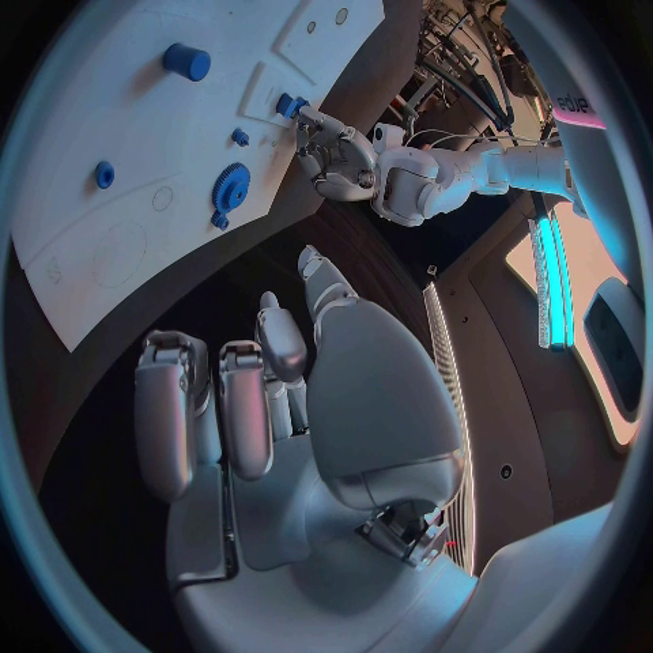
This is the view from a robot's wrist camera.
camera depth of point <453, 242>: 249.2 cm
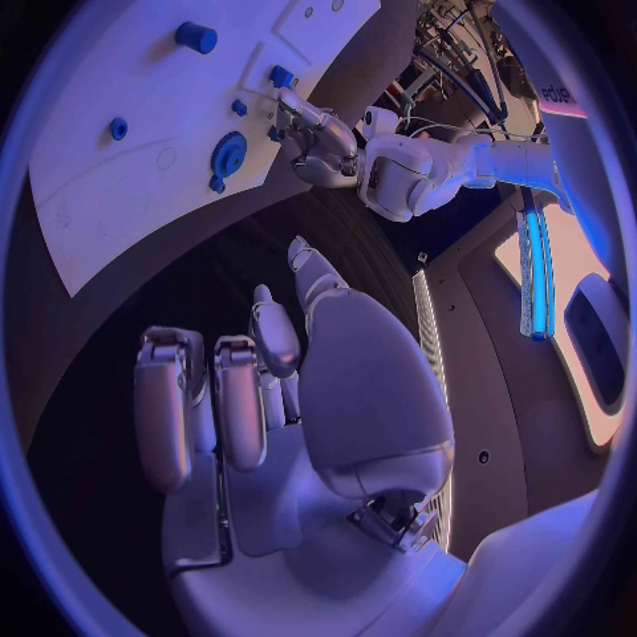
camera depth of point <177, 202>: 18.5 cm
